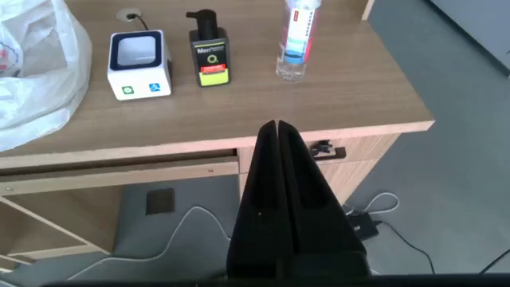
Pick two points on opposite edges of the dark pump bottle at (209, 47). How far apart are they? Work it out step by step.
Physical span ~ 6.0 cm
Endpoints: (192, 50), (228, 44)
Span in the image = sqrt((228 - 192)**2 + (50 - 44)**2) = 36 px
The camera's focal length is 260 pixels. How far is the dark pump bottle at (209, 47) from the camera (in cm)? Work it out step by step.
Distance from the camera = focal length * physical span / span in the image = 260 * 6.0 / 36 = 43.3 cm
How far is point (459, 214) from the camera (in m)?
1.186
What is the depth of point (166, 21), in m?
0.625
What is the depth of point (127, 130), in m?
0.435
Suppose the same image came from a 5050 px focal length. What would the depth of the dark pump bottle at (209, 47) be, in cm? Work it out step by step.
Distance from the camera = focal length * physical span / span in the image = 5050 * 6.0 / 36 = 841.7 cm
